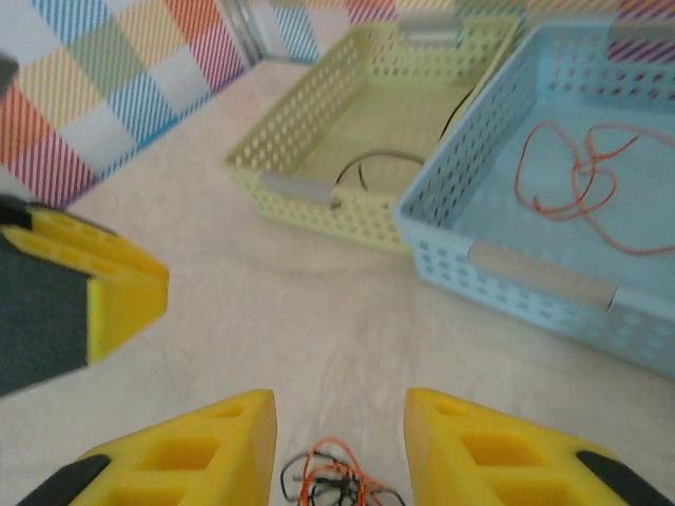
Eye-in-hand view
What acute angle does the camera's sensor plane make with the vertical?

47 deg

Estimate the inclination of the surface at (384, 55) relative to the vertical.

5 deg

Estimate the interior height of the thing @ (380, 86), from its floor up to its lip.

79 millimeters

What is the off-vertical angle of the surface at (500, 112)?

2 deg

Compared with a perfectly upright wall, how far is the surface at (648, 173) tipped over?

89 deg

